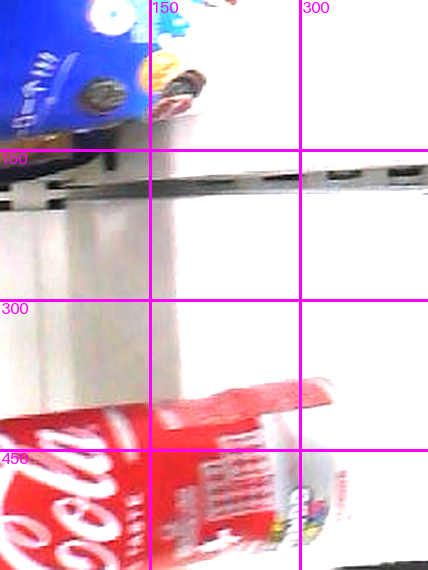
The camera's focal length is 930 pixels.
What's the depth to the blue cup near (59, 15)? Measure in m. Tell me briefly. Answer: The blue cup near (59, 15) is at a depth of 0.304m.
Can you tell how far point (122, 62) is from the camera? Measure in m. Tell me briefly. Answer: In this image, the depth of point (122, 62) is roughly 0.322m.
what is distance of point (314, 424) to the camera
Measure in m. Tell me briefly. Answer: From the viewpoint of this photo, point (314, 424) is 0.280m away.
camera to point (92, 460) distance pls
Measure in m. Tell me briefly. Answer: Seen from the camera, point (92, 460) lies at a depth of 0.251m.
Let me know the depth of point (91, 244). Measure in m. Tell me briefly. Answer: Looking through the camera, point (91, 244) is about 0.521m away.
